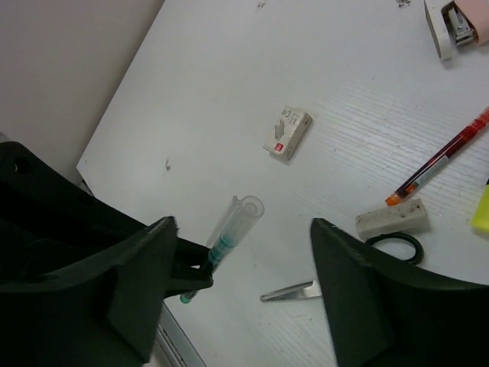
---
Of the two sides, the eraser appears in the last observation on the right.
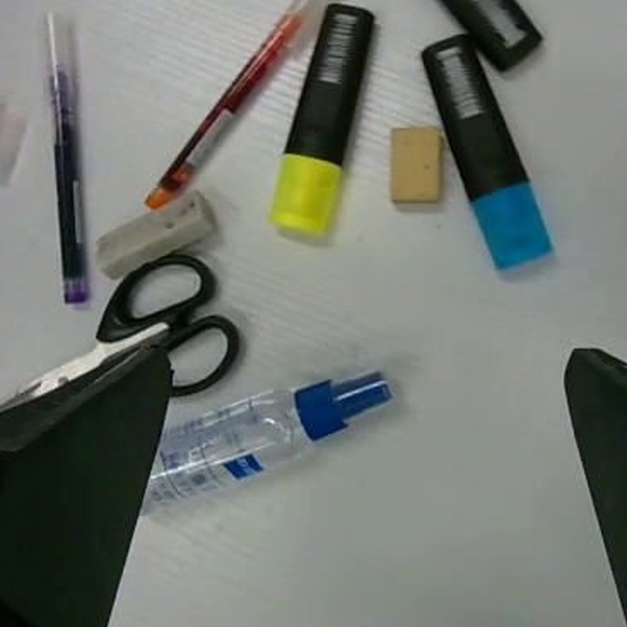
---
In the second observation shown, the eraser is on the left.
